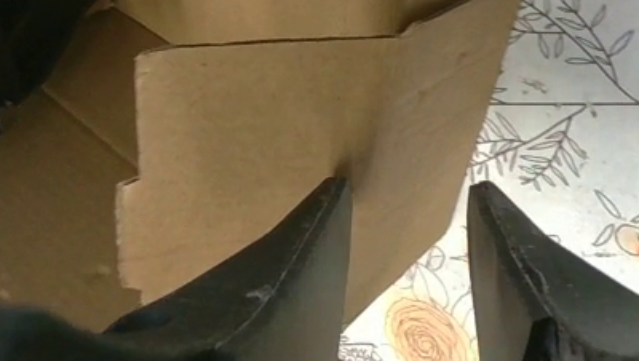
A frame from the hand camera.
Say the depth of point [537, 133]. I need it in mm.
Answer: About 184 mm
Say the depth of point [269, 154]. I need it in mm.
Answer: About 137 mm
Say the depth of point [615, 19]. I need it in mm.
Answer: About 155 mm
